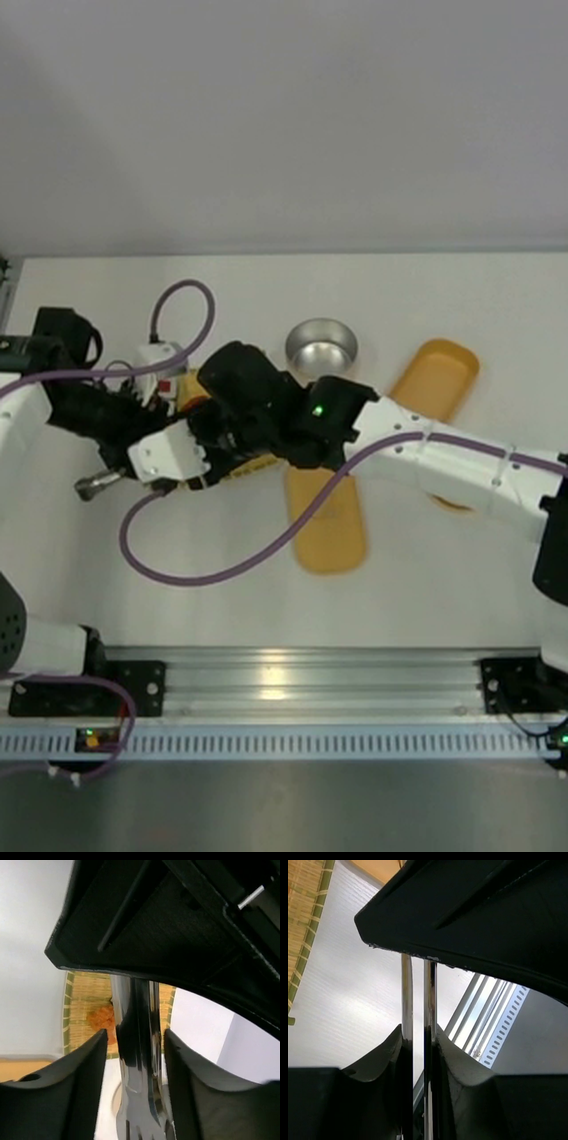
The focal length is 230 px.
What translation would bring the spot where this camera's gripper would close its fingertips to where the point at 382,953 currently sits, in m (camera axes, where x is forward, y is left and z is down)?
(0.157, 0.055, -0.082)

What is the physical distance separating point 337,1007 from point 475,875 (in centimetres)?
26.3

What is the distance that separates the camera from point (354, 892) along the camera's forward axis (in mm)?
274

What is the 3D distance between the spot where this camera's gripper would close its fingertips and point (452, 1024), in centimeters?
24.4

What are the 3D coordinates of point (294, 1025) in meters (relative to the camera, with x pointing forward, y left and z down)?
(0.266, 0.161, 0.031)

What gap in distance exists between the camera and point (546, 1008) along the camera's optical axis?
1.669 ft

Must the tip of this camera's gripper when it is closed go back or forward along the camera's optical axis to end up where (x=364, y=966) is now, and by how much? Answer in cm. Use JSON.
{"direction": "forward", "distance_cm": 14.7}

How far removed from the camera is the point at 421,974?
0.337 meters

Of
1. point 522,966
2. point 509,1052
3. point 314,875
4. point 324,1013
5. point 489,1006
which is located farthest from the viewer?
point 509,1052

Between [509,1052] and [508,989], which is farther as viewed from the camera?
[509,1052]

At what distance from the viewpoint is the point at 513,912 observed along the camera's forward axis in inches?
2.45

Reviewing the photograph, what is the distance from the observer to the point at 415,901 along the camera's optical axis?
7.5 centimetres

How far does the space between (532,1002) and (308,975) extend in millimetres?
420

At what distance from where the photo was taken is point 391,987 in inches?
12.63

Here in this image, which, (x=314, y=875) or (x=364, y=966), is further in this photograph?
(x=364, y=966)

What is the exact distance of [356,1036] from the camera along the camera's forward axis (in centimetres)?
30.7

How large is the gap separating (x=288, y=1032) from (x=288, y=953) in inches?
3.70

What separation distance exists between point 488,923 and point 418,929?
2.3cm

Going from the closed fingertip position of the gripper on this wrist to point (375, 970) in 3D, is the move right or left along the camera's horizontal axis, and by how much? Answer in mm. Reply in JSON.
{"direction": "left", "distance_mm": 64}

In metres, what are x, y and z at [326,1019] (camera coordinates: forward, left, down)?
(0.283, 0.130, 0.026)

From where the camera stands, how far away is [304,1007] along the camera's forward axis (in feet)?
0.880

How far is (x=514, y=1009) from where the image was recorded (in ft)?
1.500

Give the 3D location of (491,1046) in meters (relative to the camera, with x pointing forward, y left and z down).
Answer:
(0.443, -0.122, 0.090)

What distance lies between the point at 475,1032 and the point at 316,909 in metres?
0.315

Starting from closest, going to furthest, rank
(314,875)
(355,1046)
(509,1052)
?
1. (314,875)
2. (355,1046)
3. (509,1052)

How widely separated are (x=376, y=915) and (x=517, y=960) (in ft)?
0.171

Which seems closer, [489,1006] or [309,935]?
[309,935]
